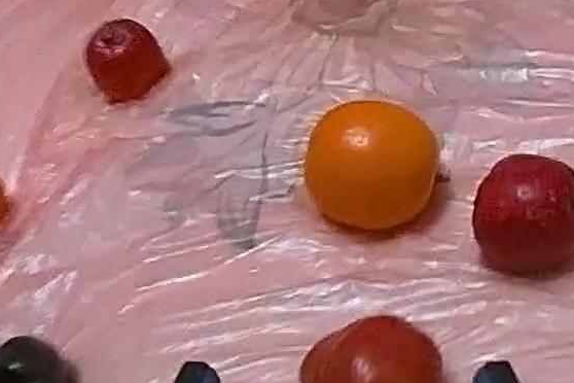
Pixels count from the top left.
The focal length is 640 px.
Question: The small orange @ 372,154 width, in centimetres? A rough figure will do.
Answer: 4 centimetres

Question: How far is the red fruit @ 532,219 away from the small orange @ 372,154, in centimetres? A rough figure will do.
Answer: 5 centimetres

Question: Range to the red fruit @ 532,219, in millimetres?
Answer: 160 millimetres

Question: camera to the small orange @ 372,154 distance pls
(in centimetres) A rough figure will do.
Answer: 18 centimetres

